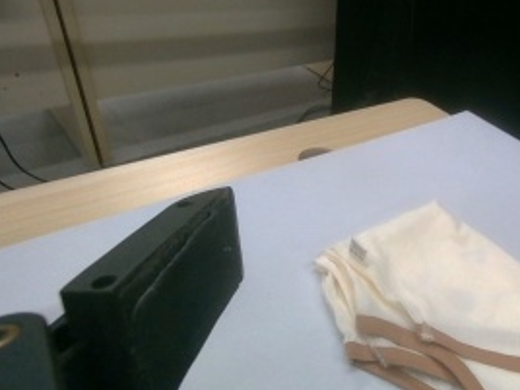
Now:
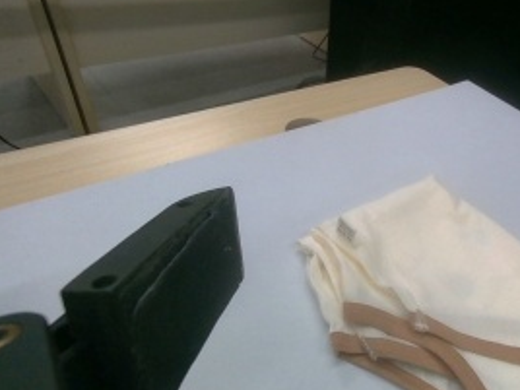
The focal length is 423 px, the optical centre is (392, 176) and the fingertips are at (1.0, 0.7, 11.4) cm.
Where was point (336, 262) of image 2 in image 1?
[349, 280]
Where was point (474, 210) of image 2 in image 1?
[474, 232]
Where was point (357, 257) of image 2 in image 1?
[368, 274]
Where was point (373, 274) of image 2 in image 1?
[383, 290]
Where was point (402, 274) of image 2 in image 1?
[409, 290]
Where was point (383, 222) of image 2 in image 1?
[391, 243]
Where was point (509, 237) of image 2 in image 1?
[507, 256]
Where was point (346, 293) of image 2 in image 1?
[358, 308]
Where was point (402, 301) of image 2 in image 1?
[409, 315]
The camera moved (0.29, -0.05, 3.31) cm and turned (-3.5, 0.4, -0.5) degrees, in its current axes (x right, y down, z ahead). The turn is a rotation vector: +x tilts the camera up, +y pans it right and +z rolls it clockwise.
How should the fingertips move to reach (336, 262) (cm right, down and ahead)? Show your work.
In image 1: (349, 280)
Lens distortion: small
With the camera's turn undone = (349, 280) rotated by (3.5, -0.4, 0.5) degrees = (346, 253)
Disparity in x = 346 - 336 = 10 px
Pixels from centre = 346 - 392 = -46 px
Depth = (focal length * move right - pixels from centre * move ahead) / disparity = (423 * 0.29 - (-46) * 3.31) / 10 = (122.67 - (-152.26)) / 10 = 274.93 / 10 = 27.5 cm
Right of the camera = (x - centre x) * depth / focal length = (336 - 392) * 27.5 / 423 = -3.6 cm
Down from the camera = (y - centre y) * depth / focal length = (262 - 176) * 27.5 / 423 = 5.6 cm
Offset = (right, down, depth) - fingertips = (-3.6, 5.6, 27.5) - (1.0, 0.7, 11.4) = (-4.6, 4.9, 16.1) cm
Is that point where the fingertips would close? no
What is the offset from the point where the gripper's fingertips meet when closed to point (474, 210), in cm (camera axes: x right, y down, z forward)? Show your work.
In image 1: (474, 232)
Lens distortion: small
With the camera's turn undone = (474, 232) rotated by (3.5, -0.4, 0.5) degrees = (470, 207)
Disparity in x = 470 - 474 = -4 px, too small to triangulate
Depth ≈ 35.2 cm
Right of the camera = (x - centre x) * depth / focal length = (474 - 392) * 35.2 / 423 = 6.8 cm
Down from the camera = (y - centre y) * depth / focal length = (210 - 176) * 35.2 / 423 = 2.8 cm
Offset = (right, down, depth) - fingertips = (6.8, 2.8, 35.2) - (1.0, 0.7, 11.4) = (5.8, 2.1, 23.8) cm
Is that point where the fingertips would close? no
